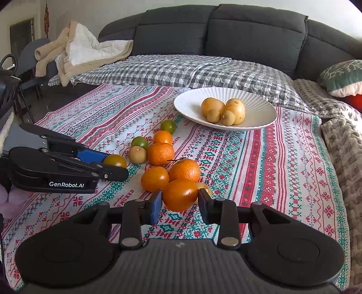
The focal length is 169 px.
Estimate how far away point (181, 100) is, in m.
0.349
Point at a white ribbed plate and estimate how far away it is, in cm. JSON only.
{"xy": [260, 113], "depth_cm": 31.6}
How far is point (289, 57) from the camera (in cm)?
63.1
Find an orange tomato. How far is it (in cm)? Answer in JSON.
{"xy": [180, 195], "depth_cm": 13.5}
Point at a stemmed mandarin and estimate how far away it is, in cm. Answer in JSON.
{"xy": [185, 170], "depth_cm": 19.1}
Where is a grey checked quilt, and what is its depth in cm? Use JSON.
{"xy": [181, 70], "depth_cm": 50.5}
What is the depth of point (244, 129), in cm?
23.9
